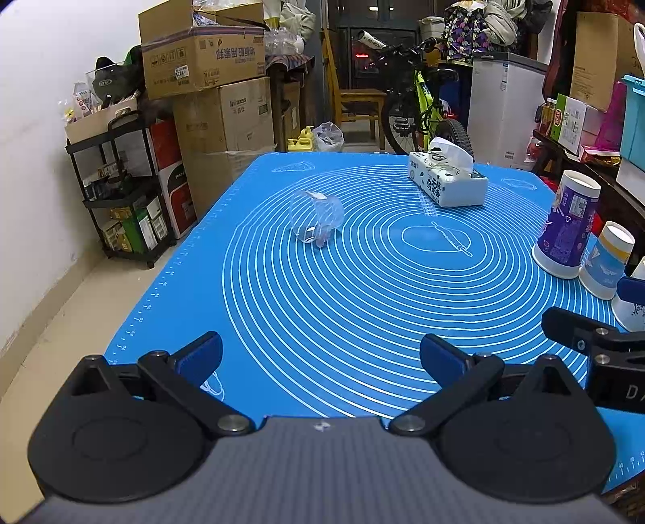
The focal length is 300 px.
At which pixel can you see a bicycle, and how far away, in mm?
(419,101), 1330 mm

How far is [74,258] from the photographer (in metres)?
0.96

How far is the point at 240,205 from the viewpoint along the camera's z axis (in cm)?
47.1

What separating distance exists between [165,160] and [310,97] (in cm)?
132.0

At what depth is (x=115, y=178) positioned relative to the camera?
36.01 inches

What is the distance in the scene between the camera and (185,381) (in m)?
0.07

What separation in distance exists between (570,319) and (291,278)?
267mm

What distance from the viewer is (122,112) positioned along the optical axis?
0.77 m

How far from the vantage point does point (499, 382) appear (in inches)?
3.18

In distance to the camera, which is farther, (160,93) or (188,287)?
(160,93)

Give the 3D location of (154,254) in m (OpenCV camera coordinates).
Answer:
(-0.688, -0.031, 1.089)

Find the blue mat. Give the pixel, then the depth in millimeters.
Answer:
(343, 306), 290 millimeters

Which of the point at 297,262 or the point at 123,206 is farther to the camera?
the point at 123,206

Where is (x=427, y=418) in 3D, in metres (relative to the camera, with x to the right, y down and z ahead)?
(0.024, 0.036, 0.061)

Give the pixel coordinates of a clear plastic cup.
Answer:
[319,220]

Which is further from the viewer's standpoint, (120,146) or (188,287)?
(120,146)

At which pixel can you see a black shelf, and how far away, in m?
(121, 190), 0.914 m

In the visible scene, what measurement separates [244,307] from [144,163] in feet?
3.39

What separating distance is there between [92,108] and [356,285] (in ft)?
3.69

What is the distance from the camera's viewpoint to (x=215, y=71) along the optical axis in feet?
2.71

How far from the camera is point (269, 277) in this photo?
328 millimetres

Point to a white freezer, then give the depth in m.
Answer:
(506, 105), 1.174 m
